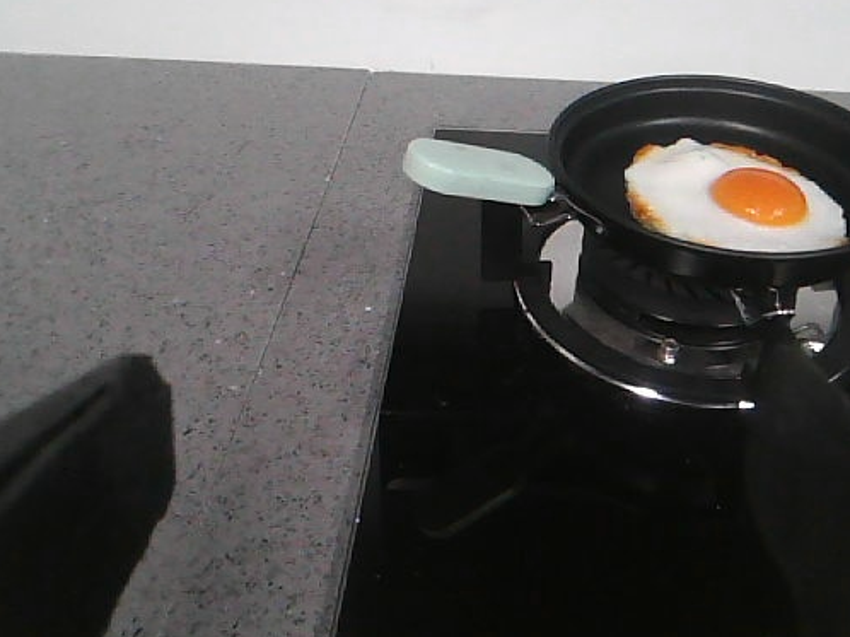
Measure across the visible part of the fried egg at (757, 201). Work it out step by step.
Actual size ≈ 9.8 cm
Edges: (625, 181), (843, 214)
Size in the image = √((843 - 625)² + (214 - 181)²) = 220 px
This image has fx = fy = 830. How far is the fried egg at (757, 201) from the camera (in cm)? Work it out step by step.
Depth = focal length · actual size / size in the image = 830 · 9.8 / 220 = 37.0 cm
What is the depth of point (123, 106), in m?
0.61
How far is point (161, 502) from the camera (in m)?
0.10
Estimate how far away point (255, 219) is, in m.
0.49
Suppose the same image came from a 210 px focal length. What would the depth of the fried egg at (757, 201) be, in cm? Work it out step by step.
Depth = focal length · actual size / size in the image = 210 · 9.8 / 220 = 9.4 cm
